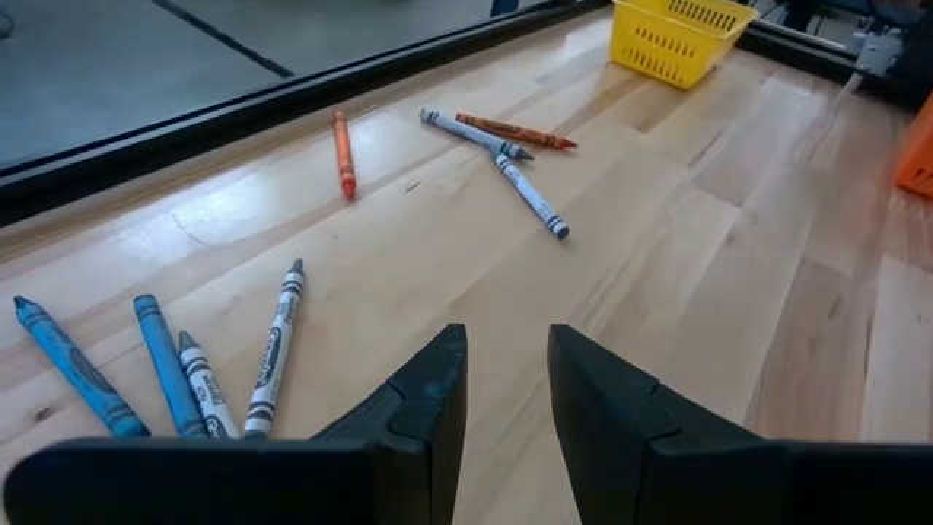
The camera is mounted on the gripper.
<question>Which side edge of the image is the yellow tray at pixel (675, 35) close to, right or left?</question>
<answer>right</answer>
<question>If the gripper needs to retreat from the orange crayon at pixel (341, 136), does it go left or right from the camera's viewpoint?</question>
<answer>right</answer>
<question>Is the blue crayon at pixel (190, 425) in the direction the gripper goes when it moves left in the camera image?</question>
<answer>yes</answer>
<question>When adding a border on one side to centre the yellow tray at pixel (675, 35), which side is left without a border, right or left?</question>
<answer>left</answer>
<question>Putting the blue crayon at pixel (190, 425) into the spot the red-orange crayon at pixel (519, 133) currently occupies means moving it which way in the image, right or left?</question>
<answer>right</answer>
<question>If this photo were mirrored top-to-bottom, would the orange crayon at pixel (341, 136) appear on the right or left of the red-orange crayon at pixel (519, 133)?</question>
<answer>left</answer>
